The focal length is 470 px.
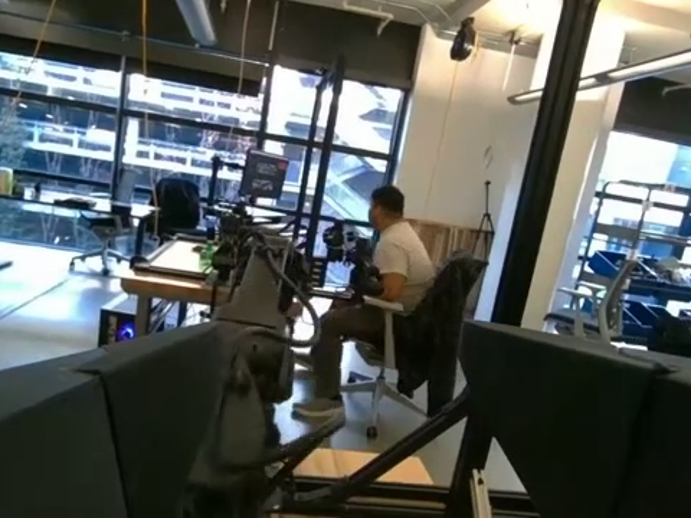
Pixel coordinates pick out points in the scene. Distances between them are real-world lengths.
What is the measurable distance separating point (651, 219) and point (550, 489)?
18.628 feet

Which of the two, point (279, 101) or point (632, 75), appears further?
point (279, 101)

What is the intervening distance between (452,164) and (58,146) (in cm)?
390.5

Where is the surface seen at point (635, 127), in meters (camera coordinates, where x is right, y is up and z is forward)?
(2.889, 1.319, 4.937)

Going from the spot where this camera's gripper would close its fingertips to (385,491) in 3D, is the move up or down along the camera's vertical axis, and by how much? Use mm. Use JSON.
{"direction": "down", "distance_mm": 380}

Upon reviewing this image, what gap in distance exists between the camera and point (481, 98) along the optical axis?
4.790 metres

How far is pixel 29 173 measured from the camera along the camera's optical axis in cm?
425.4

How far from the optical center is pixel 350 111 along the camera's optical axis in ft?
15.800

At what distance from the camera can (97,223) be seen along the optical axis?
4187mm

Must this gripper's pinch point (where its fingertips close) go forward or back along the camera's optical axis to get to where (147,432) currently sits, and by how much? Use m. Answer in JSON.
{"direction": "back", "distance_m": 0.045}

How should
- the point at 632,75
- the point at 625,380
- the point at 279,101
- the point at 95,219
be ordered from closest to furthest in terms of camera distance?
the point at 625,380
the point at 632,75
the point at 95,219
the point at 279,101

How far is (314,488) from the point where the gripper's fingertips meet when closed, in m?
0.746

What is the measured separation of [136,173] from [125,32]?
1331mm

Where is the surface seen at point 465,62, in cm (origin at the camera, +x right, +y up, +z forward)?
(117.4, 194.5, 474.3)

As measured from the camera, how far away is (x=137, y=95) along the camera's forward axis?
4378 millimetres

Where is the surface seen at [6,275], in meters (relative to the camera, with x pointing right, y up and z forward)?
(-3.086, -0.151, 3.944)

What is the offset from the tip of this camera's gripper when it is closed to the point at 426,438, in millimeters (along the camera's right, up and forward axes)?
(126, -262, 634)

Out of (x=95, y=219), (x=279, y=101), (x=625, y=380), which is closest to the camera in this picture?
(x=625, y=380)

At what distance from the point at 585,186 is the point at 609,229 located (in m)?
0.618

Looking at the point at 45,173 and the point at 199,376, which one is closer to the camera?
the point at 199,376

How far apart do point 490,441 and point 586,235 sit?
454.7cm

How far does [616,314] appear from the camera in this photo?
3.879 meters

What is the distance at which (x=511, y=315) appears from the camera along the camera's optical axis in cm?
73.0

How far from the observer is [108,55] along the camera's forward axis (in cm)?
428.0

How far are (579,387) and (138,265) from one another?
7.049 ft

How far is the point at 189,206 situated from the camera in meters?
4.046

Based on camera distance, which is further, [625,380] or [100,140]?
[100,140]
